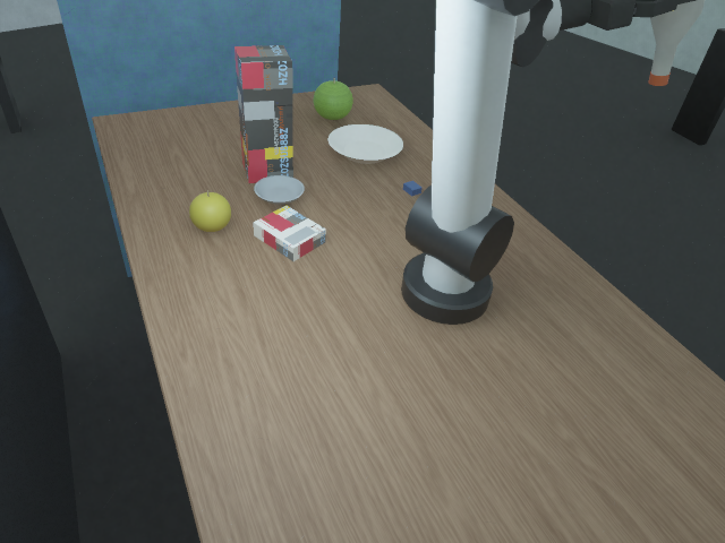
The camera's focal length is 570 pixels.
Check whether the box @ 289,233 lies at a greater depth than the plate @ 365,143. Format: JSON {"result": false}
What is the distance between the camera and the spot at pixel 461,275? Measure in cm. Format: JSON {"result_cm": 71.2}
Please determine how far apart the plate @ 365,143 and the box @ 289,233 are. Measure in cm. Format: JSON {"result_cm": 36.1}
